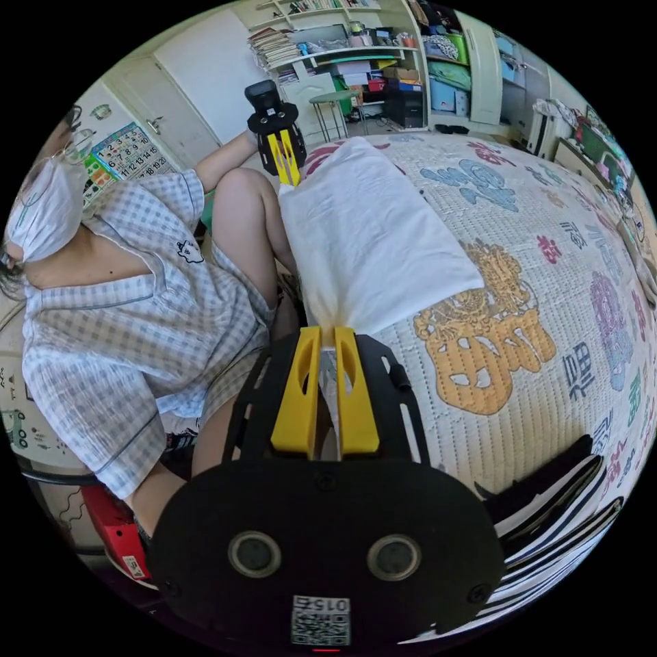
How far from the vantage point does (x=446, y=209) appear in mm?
208

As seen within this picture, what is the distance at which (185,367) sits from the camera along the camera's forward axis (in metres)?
0.290

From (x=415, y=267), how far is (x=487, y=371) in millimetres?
126

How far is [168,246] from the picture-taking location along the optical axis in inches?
10.20

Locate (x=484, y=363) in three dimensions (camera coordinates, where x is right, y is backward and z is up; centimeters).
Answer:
(15.3, -15.2, -2.9)

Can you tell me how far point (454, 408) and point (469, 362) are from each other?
0.046 m

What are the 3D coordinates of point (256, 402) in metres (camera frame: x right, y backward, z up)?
(-0.029, -0.072, -0.028)

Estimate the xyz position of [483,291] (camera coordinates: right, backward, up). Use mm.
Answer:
(171, -170, 46)

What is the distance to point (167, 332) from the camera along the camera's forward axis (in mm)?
256

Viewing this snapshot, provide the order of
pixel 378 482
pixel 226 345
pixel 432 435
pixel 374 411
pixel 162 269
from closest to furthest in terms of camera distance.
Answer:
1. pixel 378 482
2. pixel 374 411
3. pixel 432 435
4. pixel 162 269
5. pixel 226 345

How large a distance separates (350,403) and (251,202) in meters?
0.511

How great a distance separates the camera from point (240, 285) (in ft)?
1.389

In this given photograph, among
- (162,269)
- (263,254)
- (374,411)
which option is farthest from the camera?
(263,254)

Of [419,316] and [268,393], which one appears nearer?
[268,393]

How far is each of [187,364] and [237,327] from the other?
5.48 inches

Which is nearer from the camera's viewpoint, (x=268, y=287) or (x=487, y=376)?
(x=487, y=376)

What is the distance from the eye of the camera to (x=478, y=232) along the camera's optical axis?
188 millimetres

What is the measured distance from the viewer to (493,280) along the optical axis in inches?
6.67

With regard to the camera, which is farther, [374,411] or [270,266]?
[270,266]

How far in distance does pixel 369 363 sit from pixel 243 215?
1.596ft

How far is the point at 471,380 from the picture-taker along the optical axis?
150 mm

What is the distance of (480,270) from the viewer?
17.7 cm

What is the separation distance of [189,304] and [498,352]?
45.5 cm
